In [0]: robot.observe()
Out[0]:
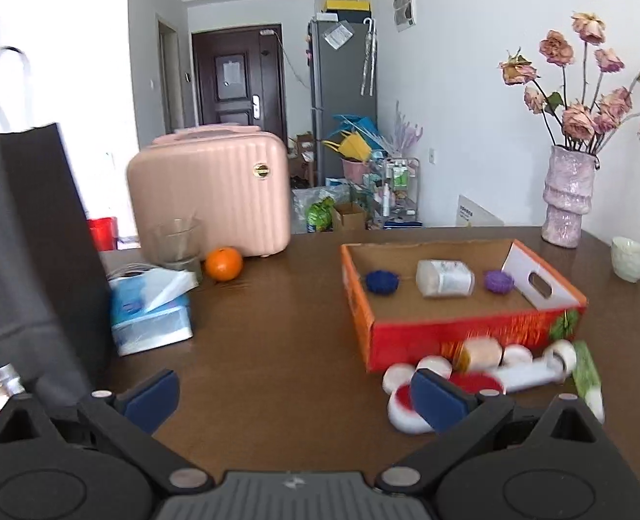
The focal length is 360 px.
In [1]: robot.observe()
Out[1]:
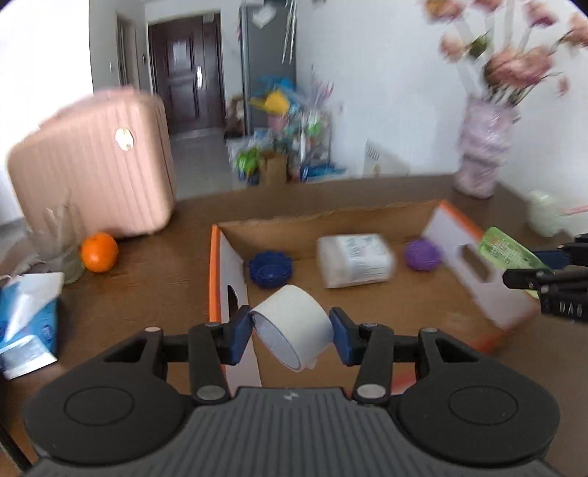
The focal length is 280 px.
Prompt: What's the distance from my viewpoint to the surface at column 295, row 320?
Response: 4.8 in

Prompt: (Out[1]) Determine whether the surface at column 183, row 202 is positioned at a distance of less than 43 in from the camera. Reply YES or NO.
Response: YES

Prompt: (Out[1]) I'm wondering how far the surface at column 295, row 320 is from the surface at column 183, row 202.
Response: 18.1 in

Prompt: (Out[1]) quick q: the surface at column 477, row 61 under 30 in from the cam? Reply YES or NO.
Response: YES

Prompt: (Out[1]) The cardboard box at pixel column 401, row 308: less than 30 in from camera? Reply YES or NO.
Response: YES

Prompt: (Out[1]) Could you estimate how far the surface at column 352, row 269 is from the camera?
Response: 11.8 in

